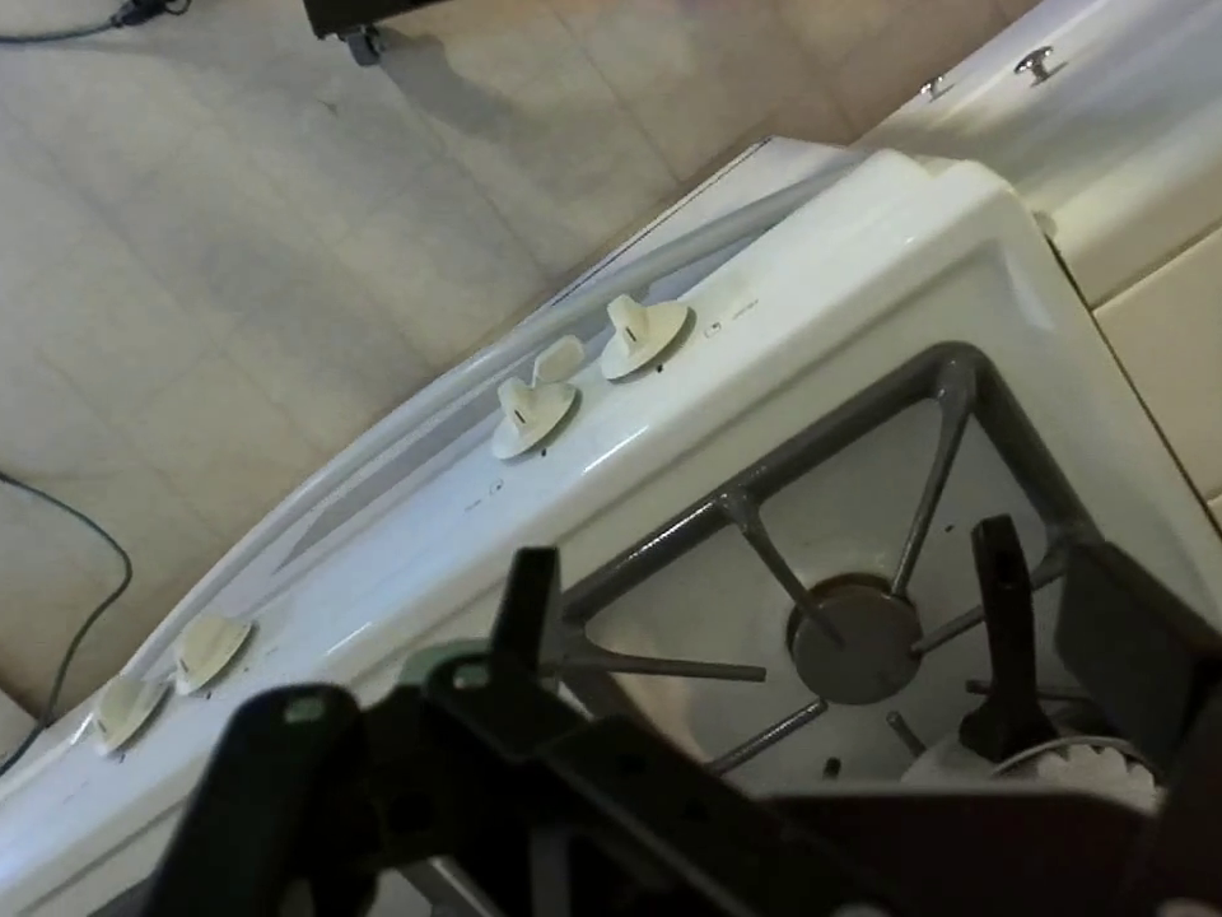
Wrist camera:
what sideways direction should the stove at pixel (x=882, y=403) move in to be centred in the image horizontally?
left
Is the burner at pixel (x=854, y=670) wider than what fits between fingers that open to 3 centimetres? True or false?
true
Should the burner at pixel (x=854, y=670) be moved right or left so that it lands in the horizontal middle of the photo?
left
